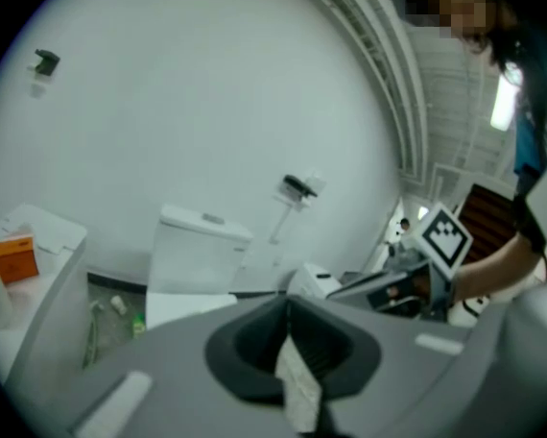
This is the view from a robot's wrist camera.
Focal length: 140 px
Measure how far the point at (x=331, y=121) and the point at (x=335, y=260) are from each other. Report lengths in meters. Reply in plain English. Approximately 1.71 metres.
What is the depth value of the holder at (x=303, y=186)? Report lengths in meters. Reply in plain English. It's roughly 0.96 metres from the lens.
